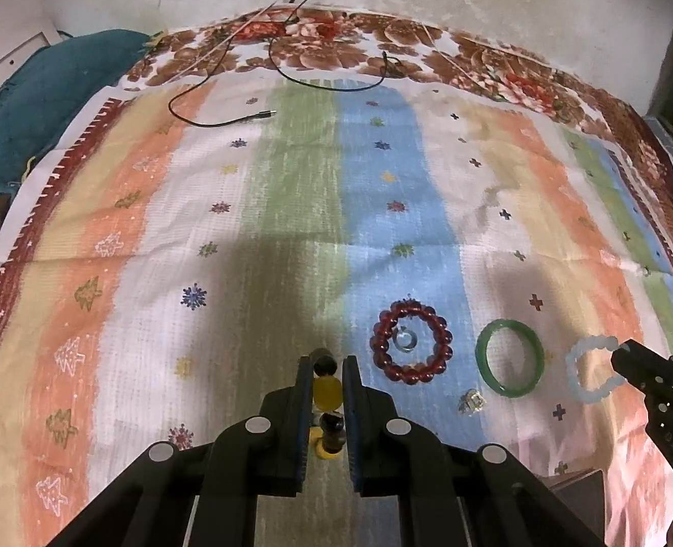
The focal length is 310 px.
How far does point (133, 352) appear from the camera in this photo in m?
0.216

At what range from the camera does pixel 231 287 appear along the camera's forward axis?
10.13 inches

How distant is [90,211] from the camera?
300 mm

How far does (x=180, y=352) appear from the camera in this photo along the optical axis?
0.223m

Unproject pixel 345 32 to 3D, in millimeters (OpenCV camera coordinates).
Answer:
(27, -600, 605)

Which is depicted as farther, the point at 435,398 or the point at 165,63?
the point at 165,63

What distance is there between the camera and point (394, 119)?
0.432 metres

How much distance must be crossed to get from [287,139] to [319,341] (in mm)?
272

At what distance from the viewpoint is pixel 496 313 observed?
27.0 cm

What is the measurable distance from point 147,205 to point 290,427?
333 mm

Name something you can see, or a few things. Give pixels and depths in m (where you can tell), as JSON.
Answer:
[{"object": "teal pillow", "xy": [27, 108]}, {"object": "striped cloth", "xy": [270, 200], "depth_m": 0.323}, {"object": "black cable", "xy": [264, 115]}, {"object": "small crystal ring", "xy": [471, 402]}, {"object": "yellow-and-brown bead bracelet", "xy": [326, 394]}, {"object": "floral bedspread", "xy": [332, 38], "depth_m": 0.595}]

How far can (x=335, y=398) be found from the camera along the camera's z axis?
11.3 centimetres

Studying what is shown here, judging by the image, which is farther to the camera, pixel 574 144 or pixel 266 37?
pixel 266 37

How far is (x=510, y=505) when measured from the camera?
4.4 cm

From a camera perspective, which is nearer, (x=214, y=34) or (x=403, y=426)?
(x=403, y=426)

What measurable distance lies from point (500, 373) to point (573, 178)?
1.449ft

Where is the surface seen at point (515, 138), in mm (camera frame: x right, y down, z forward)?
(323, -248, 460)

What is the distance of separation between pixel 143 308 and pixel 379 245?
22.8 centimetres
